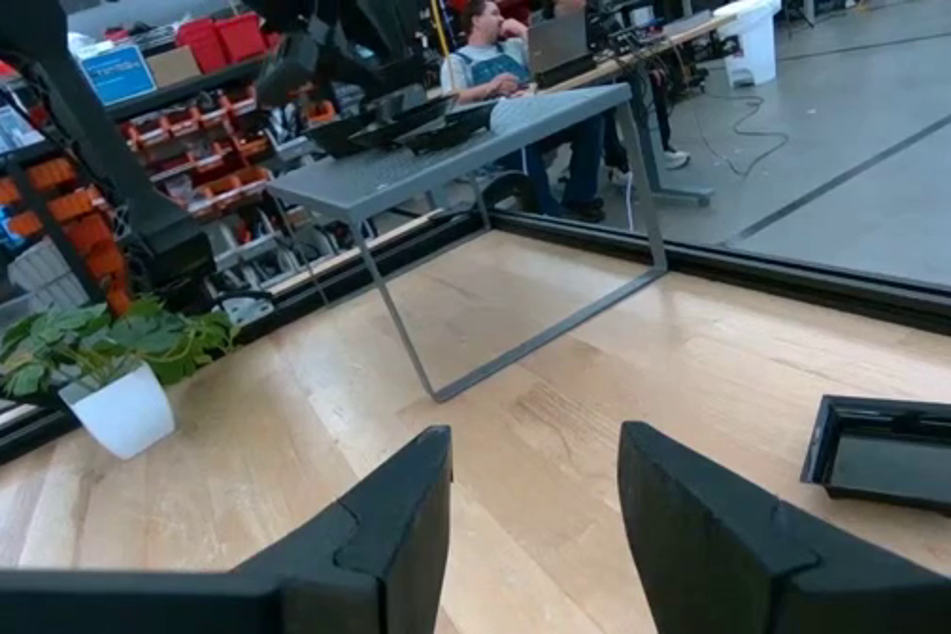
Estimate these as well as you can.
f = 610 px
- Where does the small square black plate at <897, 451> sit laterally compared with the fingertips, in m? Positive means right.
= 0.177
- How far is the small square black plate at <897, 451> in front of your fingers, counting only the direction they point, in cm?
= 13.8
